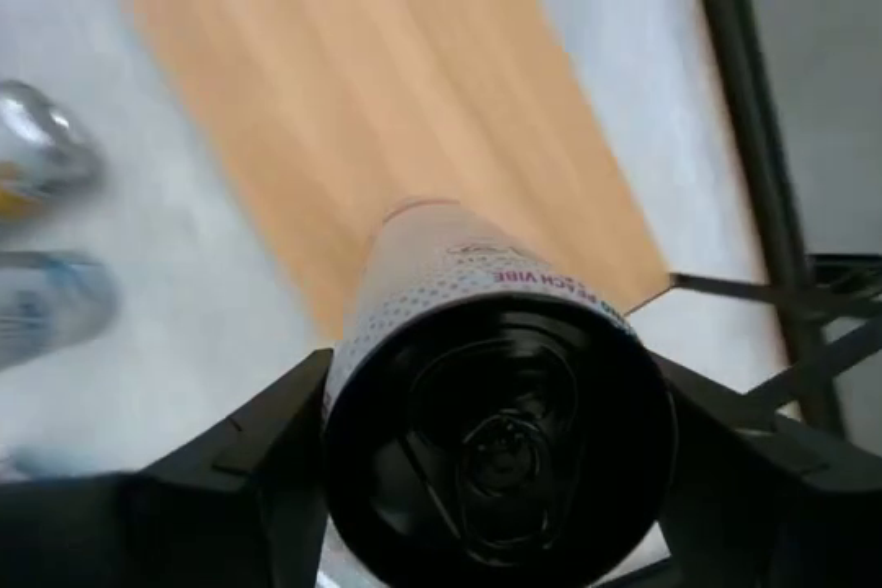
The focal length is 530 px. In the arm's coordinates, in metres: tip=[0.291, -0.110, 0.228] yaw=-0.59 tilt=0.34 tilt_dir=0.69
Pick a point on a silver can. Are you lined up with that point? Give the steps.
Silver can: pixel (7, 304)
Spot straight below the gripper: (480, 384)
Error right in the picture ~ -0.175 m
Error up in the picture ~ 0.009 m
Picture right, in the arm's axes = (cos(yaw), sin(yaw)) = (cos(-0.59), sin(-0.59)) = (0.831, -0.556)
Picture up, in the arm's axes = (-sin(yaw), cos(yaw)) = (0.556, 0.831)
Move = error right * picture right + error up * picture up = -0.175 * (0.831, -0.556) + 0.009 * (0.556, 0.831) = (-0.140, 0.105) m
Target = tip + move = (0.291, -0.110) + (-0.140, 0.105) = (0.151, -0.005) m
Length of the move = sqrt((-0.140)**2 + 0.105**2) = 0.175 m
Lined up (within 0.02 m)? 0.175 >= 0.02, so no
